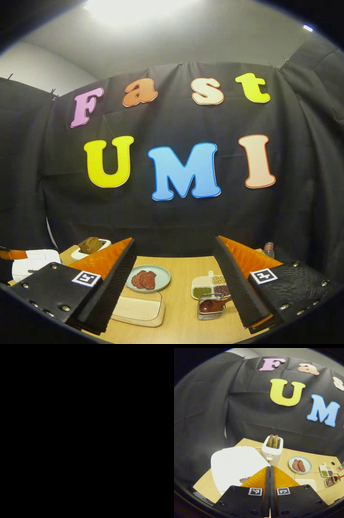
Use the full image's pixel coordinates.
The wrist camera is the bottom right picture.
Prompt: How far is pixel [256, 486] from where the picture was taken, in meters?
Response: 0.072 m.

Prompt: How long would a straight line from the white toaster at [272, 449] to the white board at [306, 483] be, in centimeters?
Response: 37.7 cm.

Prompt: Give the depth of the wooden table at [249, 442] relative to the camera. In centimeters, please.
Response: 84.9 cm.

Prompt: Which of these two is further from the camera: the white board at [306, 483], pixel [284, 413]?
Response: Pixel [284, 413].

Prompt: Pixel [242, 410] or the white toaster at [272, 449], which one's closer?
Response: The white toaster at [272, 449].

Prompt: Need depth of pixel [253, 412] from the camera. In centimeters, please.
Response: 79.8 cm.

